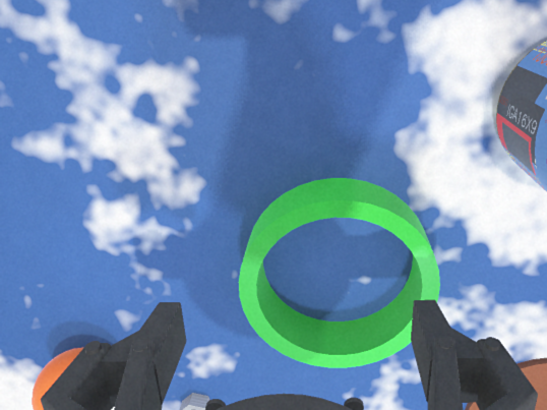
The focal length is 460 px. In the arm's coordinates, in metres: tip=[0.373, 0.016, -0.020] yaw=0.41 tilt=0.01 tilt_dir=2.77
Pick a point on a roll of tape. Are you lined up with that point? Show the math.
Roll of tape: at (326, 335)
Spot straight below the gripper: (304, 239)
Gap right in the image ≈ 0.011 m
Gap up in the image ≈ -0.050 m
Image right, in the arm's axes = (cos(yaw), sin(yaw)) = (cos(0.41), sin(0.41)) = (0.917, 0.399)
Image up, in the arm's axes = (-sin(yaw), cos(yaw)) = (-0.399, 0.917)
Move = gap right × image right + gap up × image up = 0.011 × (0.917, 0.399) + (-0.050) × (-0.399, 0.917) = (0.030, -0.041) m
New position = tip + move = (0.373, 0.016) + (0.030, -0.041) = (0.403, -0.025) m
Distance to move = √(0.030² + (-0.041)²) = 0.051 m
Lined up (within 0.02 m)? 0.051 ≥ 0.02, so no
